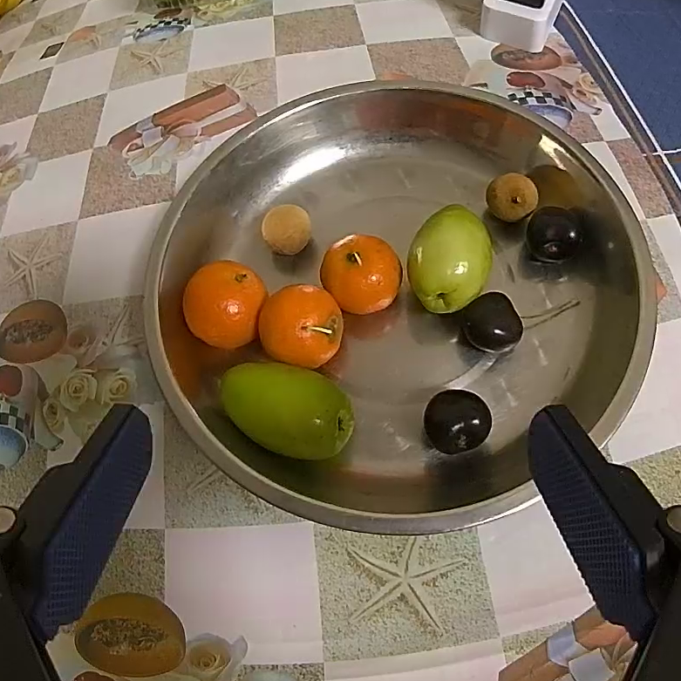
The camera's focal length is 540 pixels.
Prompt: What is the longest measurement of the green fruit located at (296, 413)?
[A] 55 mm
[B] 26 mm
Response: [A] 55 mm

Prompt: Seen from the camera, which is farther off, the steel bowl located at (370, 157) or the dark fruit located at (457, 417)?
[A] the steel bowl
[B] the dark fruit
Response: [A] the steel bowl

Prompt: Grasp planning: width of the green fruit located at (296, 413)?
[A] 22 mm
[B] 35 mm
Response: [B] 35 mm

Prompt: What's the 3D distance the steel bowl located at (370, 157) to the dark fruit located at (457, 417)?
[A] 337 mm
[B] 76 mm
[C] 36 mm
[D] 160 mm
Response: [D] 160 mm

